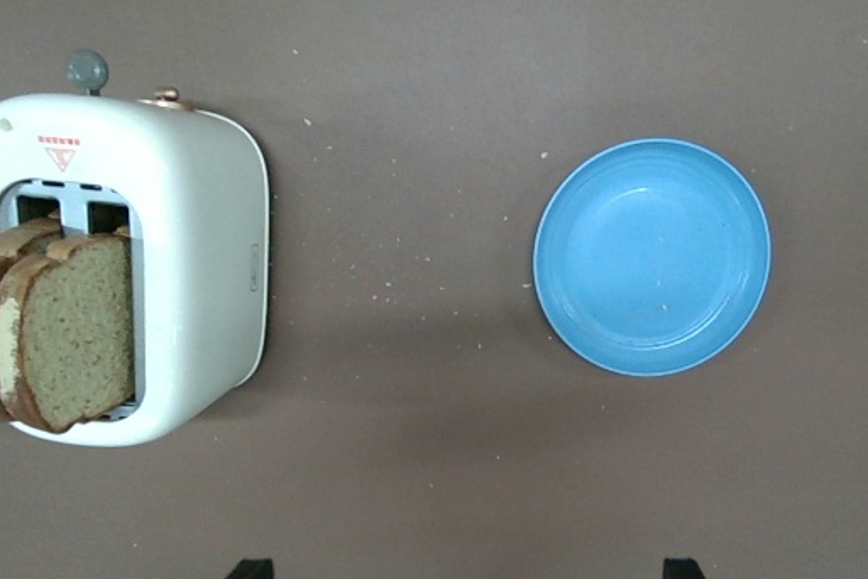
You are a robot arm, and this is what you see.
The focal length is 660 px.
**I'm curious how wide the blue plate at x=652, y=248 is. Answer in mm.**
197

